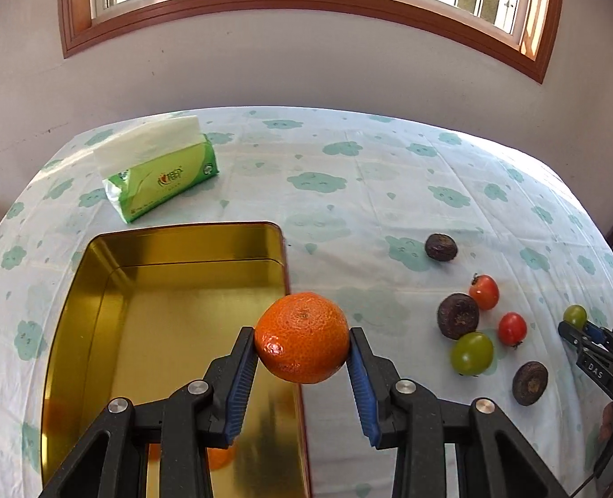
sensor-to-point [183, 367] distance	18.0 centimeters
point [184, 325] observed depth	20.2 centimeters
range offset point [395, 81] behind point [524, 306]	41.1 centimeters
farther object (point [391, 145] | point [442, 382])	point [391, 145]
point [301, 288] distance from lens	23.6 centimeters
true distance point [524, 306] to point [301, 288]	25.4 centimeters
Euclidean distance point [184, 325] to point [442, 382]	21.5 centimeters
